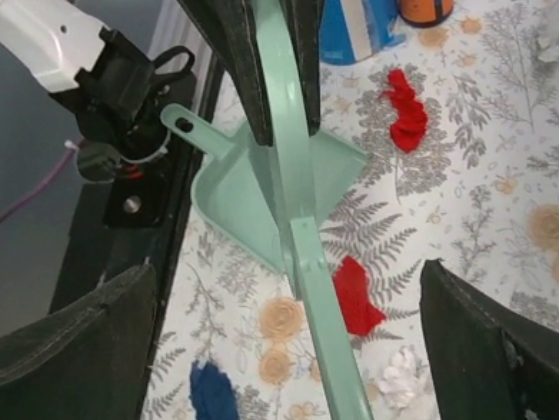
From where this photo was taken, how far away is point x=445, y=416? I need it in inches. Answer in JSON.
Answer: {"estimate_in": 4.8}
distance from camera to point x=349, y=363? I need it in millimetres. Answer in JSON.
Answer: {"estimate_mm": 137}
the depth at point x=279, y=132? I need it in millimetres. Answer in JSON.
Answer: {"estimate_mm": 162}
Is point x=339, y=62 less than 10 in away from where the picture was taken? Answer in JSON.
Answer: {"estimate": false}
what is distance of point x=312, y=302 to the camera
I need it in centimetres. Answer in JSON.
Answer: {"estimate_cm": 15.0}
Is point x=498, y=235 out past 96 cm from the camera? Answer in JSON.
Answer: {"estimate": false}
